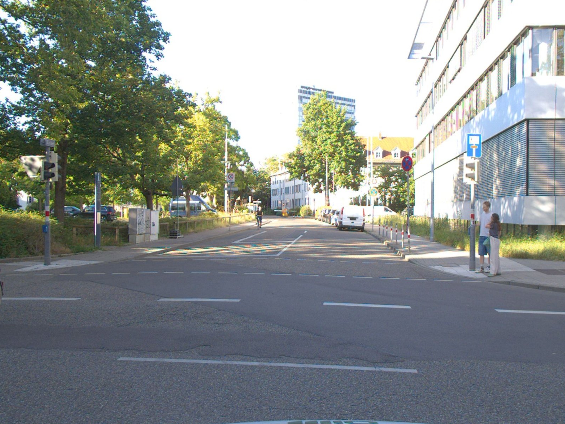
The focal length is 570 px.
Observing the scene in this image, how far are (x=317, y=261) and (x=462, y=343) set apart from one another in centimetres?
1099

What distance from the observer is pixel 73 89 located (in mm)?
21044

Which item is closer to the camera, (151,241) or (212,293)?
(212,293)

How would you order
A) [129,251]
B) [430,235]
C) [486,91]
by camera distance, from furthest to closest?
[486,91], [430,235], [129,251]

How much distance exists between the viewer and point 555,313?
8.94 meters

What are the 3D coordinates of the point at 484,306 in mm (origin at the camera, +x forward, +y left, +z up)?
(9547, -3414, -1519)

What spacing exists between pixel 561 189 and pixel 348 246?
931 centimetres

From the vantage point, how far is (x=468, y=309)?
9.23 metres

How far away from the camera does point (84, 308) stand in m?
9.24

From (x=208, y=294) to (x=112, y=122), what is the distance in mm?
18135

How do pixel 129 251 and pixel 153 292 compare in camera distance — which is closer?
pixel 153 292

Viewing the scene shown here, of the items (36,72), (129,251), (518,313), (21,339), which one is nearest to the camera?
(21,339)

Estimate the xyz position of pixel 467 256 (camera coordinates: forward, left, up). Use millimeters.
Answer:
(18828, -6156, -1406)

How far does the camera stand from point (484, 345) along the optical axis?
6.77m

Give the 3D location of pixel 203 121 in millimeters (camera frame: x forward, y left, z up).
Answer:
(41390, 5703, 6270)

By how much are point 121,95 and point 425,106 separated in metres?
43.6

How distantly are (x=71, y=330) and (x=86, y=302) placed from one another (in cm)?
247

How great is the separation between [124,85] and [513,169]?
61.2 ft

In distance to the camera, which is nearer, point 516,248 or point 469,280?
point 469,280

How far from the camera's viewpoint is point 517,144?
25.7 metres

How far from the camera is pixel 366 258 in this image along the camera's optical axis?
19236mm

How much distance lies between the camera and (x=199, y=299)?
32.9ft

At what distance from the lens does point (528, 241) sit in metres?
20.4
